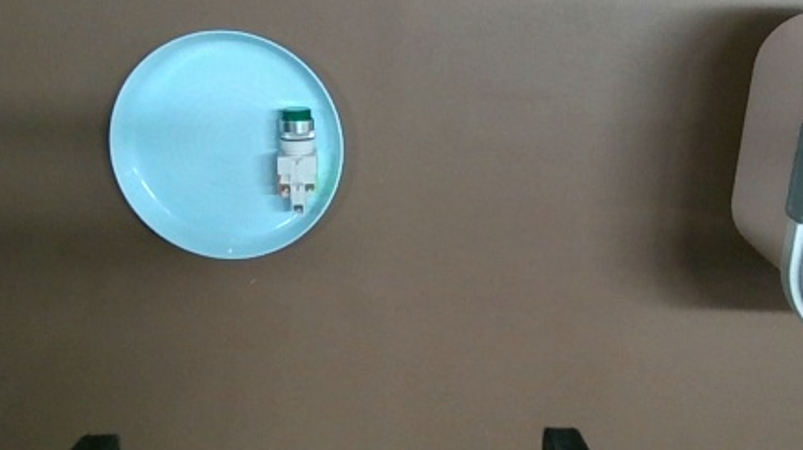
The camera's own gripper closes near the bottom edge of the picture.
Along where the gripper points, the separation between its tips and the light blue plate at (193, 125) is 16.4 inches.
On the wrist cam picture, the light blue plate at (193, 125) is away from where the fingers aim, vertically, by 2.7 inches up.
